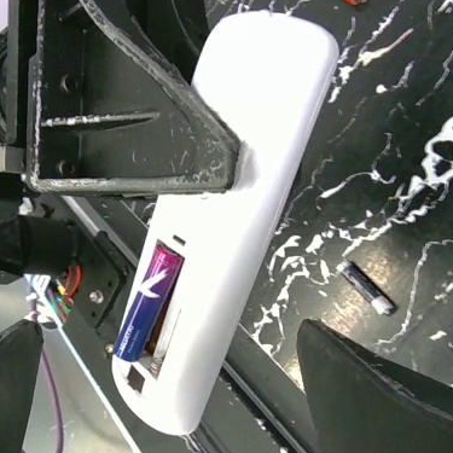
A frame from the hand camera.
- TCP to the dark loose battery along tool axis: 10.6 centimetres
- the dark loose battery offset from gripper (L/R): 12.6 centimetres right
